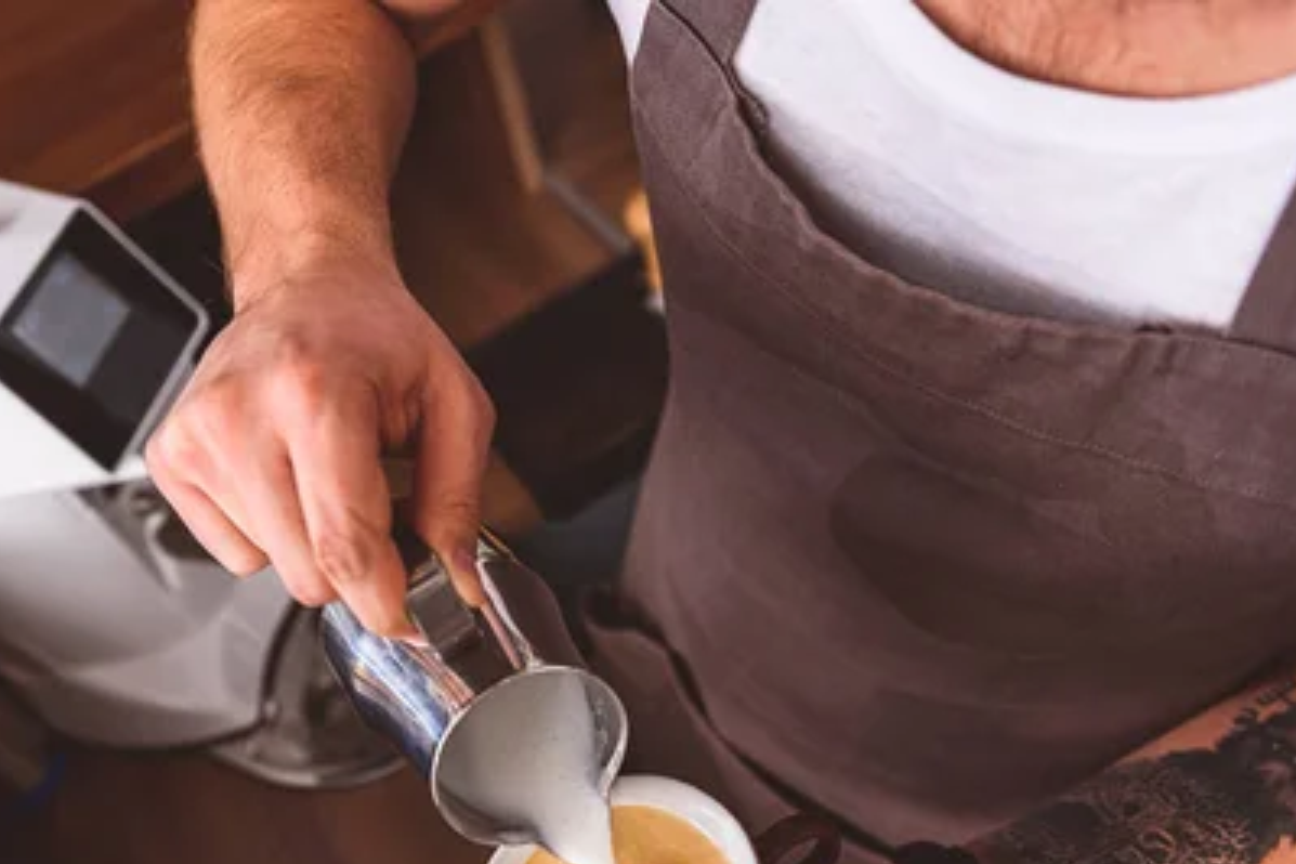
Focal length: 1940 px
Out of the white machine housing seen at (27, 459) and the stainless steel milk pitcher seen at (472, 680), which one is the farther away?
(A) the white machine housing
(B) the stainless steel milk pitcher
(A)
